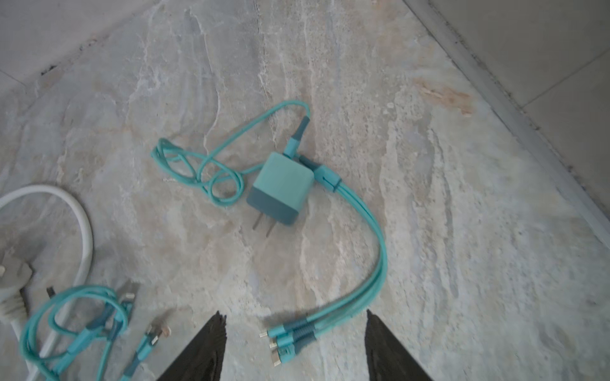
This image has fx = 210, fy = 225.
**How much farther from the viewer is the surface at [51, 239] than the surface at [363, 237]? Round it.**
0.03 m

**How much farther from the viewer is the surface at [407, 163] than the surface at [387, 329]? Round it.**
0.11 m

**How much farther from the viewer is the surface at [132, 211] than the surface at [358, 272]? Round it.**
0.03 m

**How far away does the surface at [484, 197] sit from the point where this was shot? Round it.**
0.18 m

